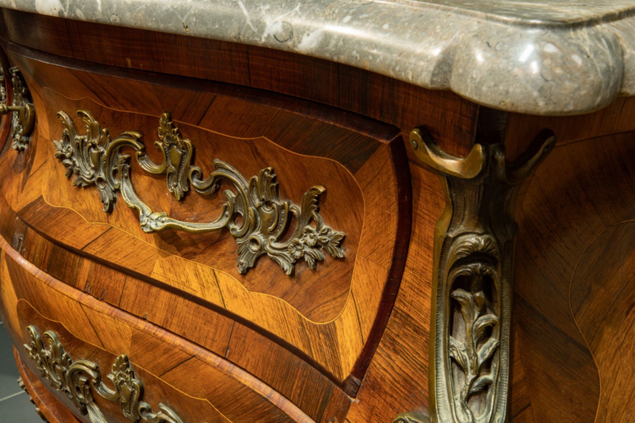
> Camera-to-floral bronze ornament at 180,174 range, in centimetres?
70.2 centimetres
